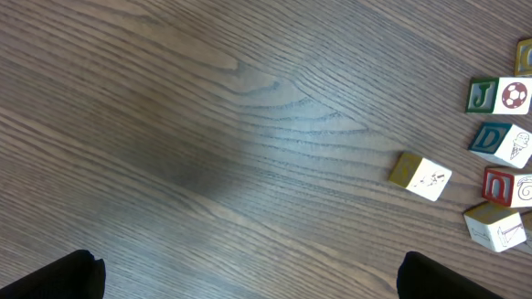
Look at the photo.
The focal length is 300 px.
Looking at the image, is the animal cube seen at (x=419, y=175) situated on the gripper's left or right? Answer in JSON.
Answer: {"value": "right"}
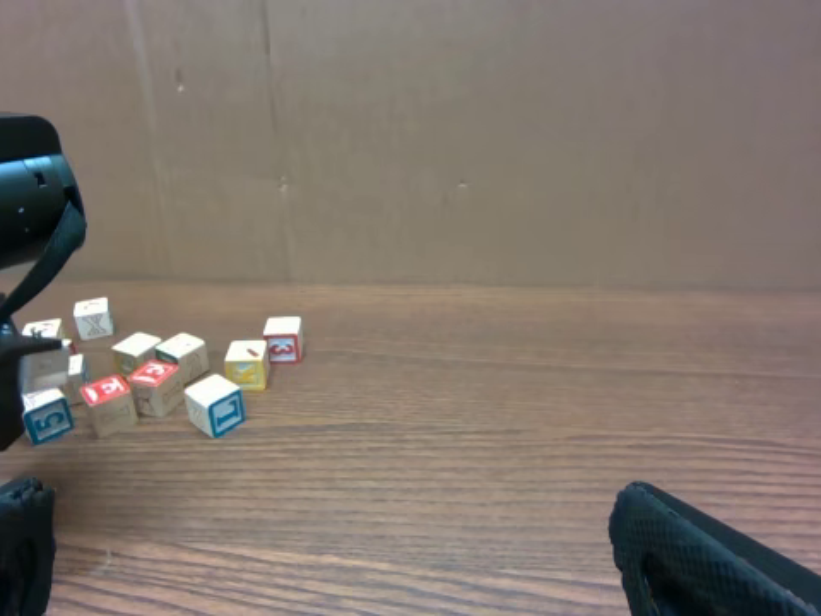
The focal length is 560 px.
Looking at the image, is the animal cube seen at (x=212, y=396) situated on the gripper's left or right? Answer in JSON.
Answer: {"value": "left"}
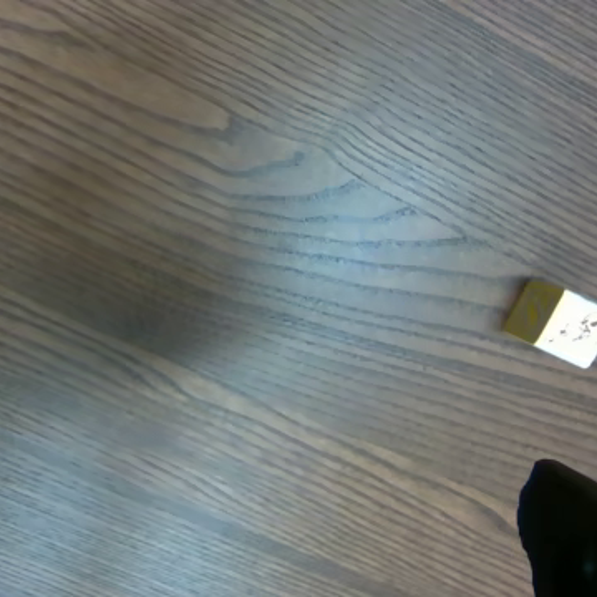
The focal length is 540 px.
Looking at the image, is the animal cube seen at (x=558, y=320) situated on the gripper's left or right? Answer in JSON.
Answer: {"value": "right"}
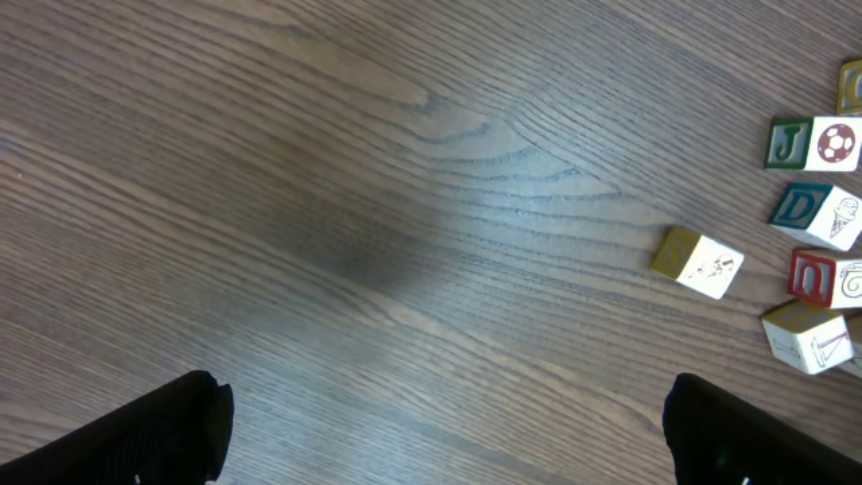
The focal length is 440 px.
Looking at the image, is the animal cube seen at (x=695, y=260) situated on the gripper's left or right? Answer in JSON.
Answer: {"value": "right"}
